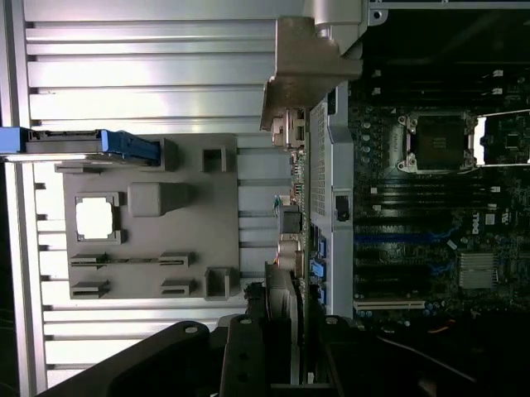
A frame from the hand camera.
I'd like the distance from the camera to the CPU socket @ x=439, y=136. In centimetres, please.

roughly 39.3 centimetres

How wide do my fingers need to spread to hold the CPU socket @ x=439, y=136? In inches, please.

roughly 3.2 inches

